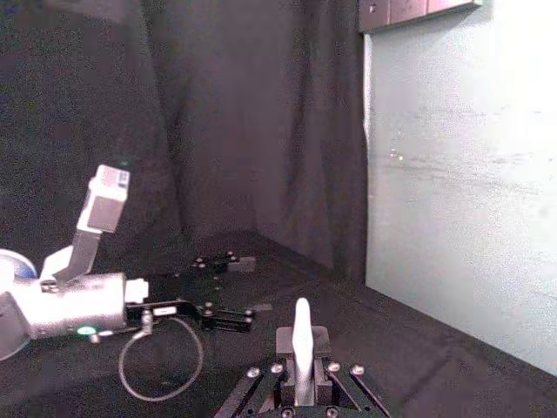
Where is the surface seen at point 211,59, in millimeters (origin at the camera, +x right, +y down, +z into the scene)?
(-146, -328, 747)

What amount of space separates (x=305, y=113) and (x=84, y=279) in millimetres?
655

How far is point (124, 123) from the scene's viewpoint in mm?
711

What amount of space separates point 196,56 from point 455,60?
1.759ft

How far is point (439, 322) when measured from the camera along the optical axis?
1.582 ft

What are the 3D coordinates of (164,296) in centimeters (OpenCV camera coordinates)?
(-11.9, 9.1, 35.8)

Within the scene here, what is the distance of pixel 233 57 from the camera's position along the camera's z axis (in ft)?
2.505

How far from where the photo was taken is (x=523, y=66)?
1.957 ft

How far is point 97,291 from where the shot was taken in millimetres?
330

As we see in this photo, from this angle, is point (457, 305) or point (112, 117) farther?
point (457, 305)

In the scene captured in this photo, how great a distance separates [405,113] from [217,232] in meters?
0.546

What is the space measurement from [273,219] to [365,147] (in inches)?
11.95

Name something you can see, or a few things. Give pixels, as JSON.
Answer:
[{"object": "spoon", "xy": [302, 335]}]

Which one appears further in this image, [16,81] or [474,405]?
[16,81]

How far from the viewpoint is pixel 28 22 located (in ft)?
1.979

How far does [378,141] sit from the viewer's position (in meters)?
0.876

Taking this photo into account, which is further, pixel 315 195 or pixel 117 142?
pixel 315 195

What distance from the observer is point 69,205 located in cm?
71.5
